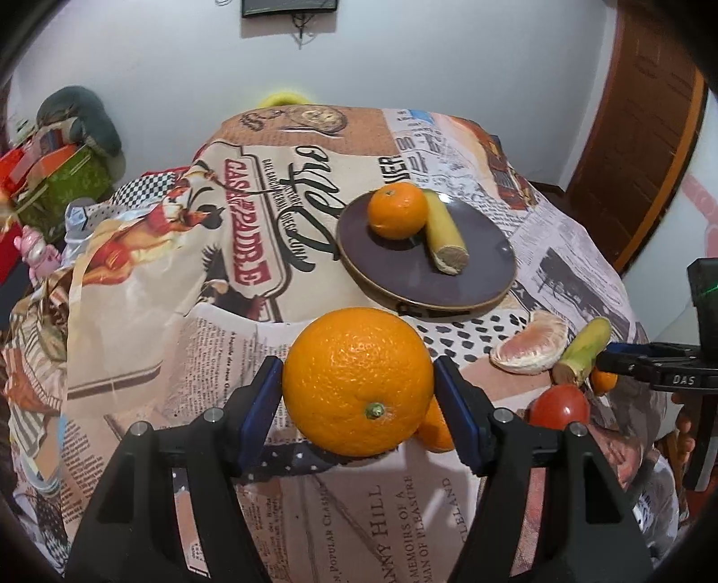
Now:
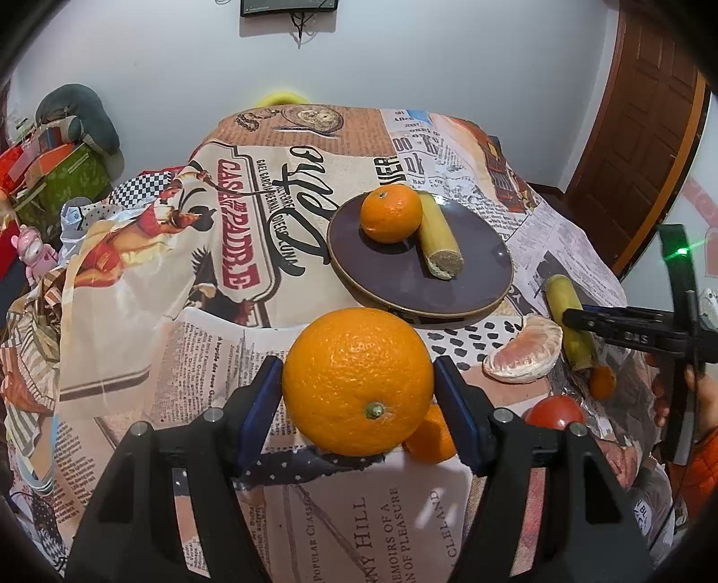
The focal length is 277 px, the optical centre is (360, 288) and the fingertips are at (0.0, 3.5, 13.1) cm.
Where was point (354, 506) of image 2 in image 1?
[370, 495]
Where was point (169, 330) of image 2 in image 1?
[180, 326]
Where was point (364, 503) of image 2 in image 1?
[379, 491]
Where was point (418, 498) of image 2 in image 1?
[431, 486]
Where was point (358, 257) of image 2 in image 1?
[367, 253]
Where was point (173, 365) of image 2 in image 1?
[187, 360]
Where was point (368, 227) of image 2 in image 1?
[376, 224]
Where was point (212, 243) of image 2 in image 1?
[221, 241]
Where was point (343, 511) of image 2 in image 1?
[359, 499]
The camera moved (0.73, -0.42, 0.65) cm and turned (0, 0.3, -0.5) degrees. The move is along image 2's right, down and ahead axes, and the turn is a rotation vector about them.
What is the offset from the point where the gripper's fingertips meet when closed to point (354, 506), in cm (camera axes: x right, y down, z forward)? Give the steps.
Same point in image 1: (370, 495)
Lens distortion: too large to triangulate
Depth ≈ 12.1 cm
Right of the camera ≈ -0.3 cm
Down from the camera ≈ 12.4 cm
Offset = (right, down, depth) − fingertips = (-0.3, 12.4, 12.1) − (0.0, 3.5, 13.1) = (-0.3, 8.9, -1.0) cm
If I closed now, would that point be between the fingertips? no
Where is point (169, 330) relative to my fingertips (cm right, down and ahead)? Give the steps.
Same point in image 1: (180, 326)
Lens distortion: too large to triangulate
Depth ≈ 19.3 cm
Right of the camera ≈ -16.3 cm
Down from the camera ≈ 3.6 cm
Offset = (right, down, depth) − fingertips = (-16.3, 3.6, 19.3) − (0.0, 3.5, 13.1) = (-16.3, 0.1, 6.2) cm
If I closed now, would that point be between the fingertips? no
